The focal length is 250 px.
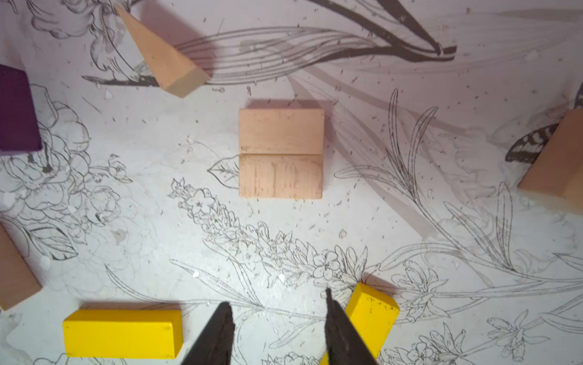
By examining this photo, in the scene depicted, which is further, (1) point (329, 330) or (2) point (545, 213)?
(2) point (545, 213)

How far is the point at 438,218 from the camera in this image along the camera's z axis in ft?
0.632

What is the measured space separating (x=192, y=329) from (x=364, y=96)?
220 millimetres

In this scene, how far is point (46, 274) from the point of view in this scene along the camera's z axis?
0.203m

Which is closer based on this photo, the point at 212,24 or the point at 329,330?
the point at 329,330

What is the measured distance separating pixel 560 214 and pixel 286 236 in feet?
0.659

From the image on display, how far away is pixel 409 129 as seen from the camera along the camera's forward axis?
0.185m

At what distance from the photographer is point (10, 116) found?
0.169 meters

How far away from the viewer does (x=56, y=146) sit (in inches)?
7.46

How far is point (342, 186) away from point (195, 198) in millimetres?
115

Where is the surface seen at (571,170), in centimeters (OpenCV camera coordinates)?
(17.1, -0.7, 16.1)

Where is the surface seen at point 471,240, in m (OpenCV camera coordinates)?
(0.134, 0.041, 0.194)

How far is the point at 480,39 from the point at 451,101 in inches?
1.68

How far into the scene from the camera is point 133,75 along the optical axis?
182 mm

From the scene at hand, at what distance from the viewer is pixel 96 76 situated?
183 mm

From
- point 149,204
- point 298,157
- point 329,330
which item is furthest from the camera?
point 149,204

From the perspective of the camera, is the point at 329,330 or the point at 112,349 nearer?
the point at 329,330

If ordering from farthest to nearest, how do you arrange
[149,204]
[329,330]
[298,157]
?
[149,204]
[298,157]
[329,330]

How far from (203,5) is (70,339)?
26.3cm

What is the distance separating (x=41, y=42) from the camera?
0.590 feet

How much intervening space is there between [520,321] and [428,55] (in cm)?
20.0

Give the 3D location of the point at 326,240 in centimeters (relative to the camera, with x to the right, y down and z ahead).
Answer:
(2.7, 4.1, 19.6)

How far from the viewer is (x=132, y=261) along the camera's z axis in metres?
0.200
